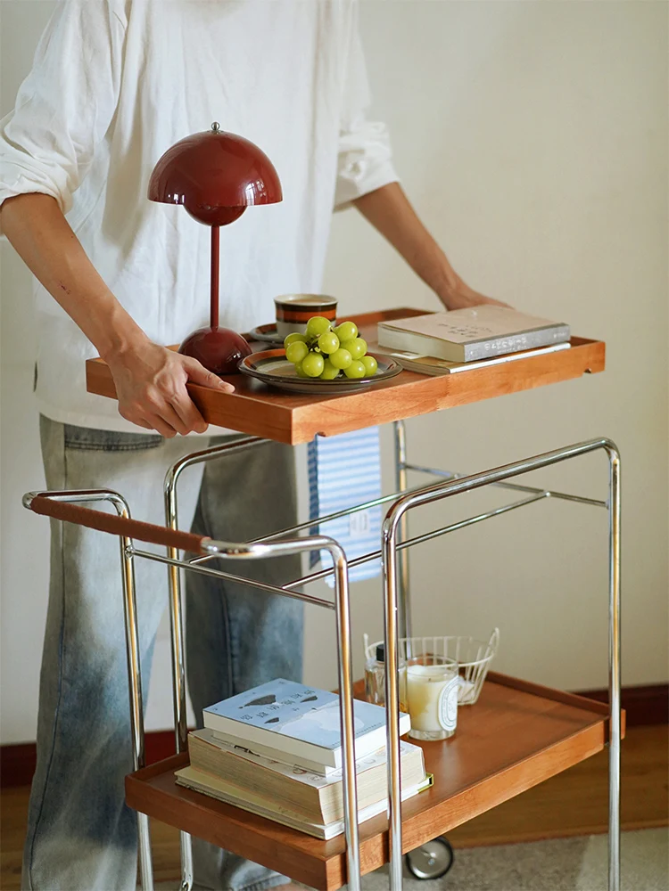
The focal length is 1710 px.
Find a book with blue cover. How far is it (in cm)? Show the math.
Location: (298, 723)
Opposite edges: (203, 712), (407, 731)
Size in pixels = √((407 - 203)² + (731 - 712)²) = 205 px
True size ≈ 23.9 cm
Depth = focal length × true size / size in pixels = 1710 × 23.9 / 205 = 199.4 cm
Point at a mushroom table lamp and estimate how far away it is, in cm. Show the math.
Location: (215, 204)
Opposite edges: (215, 122), (217, 373)
Size in pixels = √((217 - 215)² + (373 - 122)²) = 251 px
True size ≈ 29.4 cm
Depth = focal length × true size / size in pixels = 1710 × 29.4 / 251 = 200.3 cm
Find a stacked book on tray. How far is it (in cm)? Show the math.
Location: (295, 756)
Opposite edges: (188, 744), (429, 778)
Size in pixels = √((429 - 188)² + (778 - 744)²) = 243 px
True size ≈ 28.1 cm
Depth = focal length × true size / size in pixels = 1710 × 28.1 / 243 = 197.7 cm
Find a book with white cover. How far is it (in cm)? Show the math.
Location: (276, 806)
Opposite edges: (177, 783), (427, 787)
Size in pixels = √((427 - 177)² + (787 - 783)²) = 250 px
True size ≈ 28.8 cm
Depth = focal length × true size / size in pixels = 1710 × 28.8 / 250 = 197.0 cm
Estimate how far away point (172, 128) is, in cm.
220.9
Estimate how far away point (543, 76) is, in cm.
286.0
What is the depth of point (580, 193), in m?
2.920
